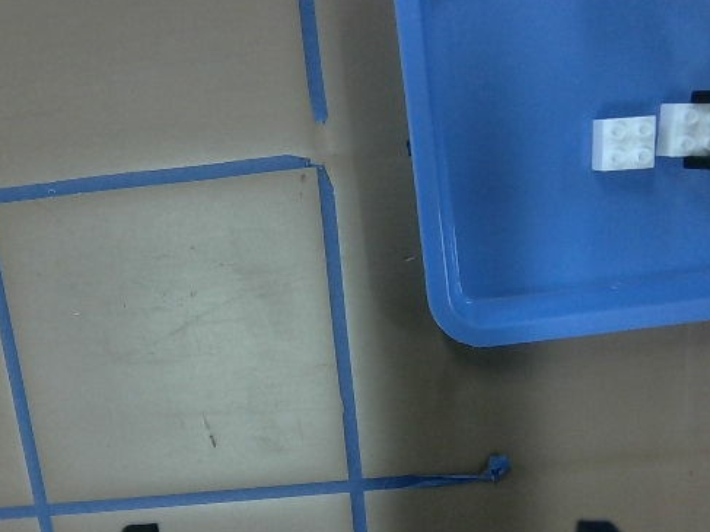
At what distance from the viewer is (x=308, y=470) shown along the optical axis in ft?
1.584

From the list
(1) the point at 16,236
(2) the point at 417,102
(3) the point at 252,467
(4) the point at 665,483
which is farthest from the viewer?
(4) the point at 665,483

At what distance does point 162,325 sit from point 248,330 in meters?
0.060

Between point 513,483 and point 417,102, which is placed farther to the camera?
point 513,483

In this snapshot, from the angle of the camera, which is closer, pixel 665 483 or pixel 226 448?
pixel 226 448

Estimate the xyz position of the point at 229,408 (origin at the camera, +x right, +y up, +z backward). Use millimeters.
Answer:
(-89, -101, -473)

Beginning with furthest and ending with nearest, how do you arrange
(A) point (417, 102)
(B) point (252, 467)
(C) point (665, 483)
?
1. (C) point (665, 483)
2. (B) point (252, 467)
3. (A) point (417, 102)

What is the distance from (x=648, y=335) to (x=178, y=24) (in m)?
0.395

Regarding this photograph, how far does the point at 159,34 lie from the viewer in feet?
1.466

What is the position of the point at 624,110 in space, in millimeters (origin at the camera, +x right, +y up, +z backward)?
(182, 105, -472)

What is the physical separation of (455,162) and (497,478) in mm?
230

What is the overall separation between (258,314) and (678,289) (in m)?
0.278

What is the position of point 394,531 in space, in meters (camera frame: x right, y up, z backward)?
(0.029, -0.195, -0.494)

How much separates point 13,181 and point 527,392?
0.386 metres

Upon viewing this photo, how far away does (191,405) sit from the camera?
0.470m

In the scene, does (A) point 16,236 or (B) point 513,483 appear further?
(B) point 513,483

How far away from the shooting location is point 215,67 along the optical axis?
452mm

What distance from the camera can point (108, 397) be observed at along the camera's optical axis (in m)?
0.463

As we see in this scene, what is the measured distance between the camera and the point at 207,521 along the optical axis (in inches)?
18.82

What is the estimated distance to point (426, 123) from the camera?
0.410m

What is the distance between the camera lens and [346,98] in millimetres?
461

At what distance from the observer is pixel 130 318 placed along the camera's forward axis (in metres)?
0.460

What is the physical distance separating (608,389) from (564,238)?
119 mm
